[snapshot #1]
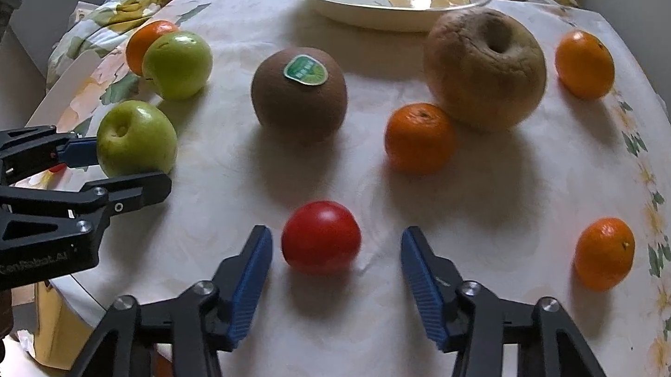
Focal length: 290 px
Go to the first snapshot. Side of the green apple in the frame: left.
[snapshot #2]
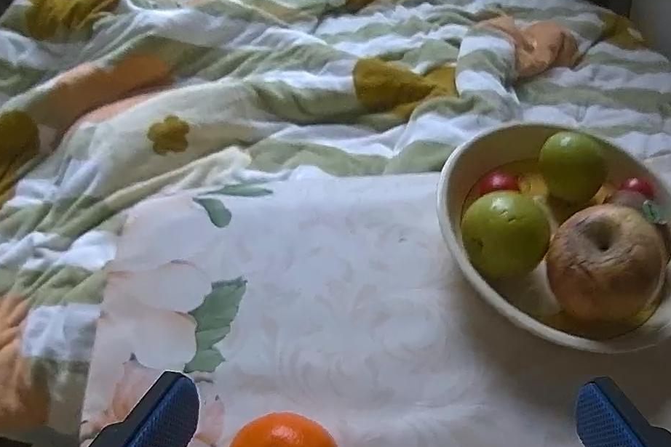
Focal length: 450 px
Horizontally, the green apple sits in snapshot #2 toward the right.
